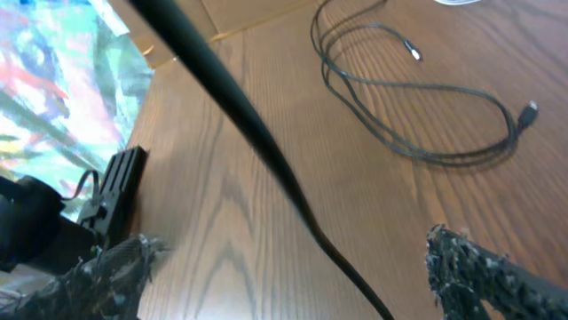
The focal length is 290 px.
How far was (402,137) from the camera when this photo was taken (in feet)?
1.149

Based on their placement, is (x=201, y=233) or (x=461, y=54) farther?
(x=461, y=54)

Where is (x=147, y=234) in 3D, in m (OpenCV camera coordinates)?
(-0.185, 0.104, 0.397)

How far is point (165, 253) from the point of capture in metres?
0.364

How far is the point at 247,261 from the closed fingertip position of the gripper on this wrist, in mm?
239

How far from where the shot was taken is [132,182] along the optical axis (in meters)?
0.469

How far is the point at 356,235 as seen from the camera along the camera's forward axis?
29.4cm

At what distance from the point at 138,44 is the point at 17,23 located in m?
0.273

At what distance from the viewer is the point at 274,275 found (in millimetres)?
297

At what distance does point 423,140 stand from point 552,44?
215 mm

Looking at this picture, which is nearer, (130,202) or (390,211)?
(390,211)

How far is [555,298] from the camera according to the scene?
57 mm

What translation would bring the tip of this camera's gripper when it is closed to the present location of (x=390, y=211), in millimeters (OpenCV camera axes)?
(114, 19, 202)

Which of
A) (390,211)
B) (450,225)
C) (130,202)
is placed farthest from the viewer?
(130,202)

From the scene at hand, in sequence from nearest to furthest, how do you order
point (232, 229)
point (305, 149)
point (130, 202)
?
point (232, 229) < point (305, 149) < point (130, 202)

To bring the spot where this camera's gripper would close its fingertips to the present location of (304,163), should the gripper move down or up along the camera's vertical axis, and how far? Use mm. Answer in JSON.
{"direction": "up", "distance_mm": 29}

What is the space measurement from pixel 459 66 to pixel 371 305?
336mm

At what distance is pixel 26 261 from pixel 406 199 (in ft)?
1.323

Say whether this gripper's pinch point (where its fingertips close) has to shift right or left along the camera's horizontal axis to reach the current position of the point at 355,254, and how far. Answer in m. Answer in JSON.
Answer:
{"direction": "right", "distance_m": 0.073}

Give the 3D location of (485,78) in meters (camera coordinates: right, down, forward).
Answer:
(0.260, -0.102, 0.364)

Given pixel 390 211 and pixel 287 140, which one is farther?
pixel 287 140

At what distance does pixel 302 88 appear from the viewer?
1.585 feet

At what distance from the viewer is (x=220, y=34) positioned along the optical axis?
0.741 metres

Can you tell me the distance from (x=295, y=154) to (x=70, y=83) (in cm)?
77.9

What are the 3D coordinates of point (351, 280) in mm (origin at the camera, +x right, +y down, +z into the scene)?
(65, 114, 268)

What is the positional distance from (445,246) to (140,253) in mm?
96

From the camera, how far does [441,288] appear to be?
0.089 meters
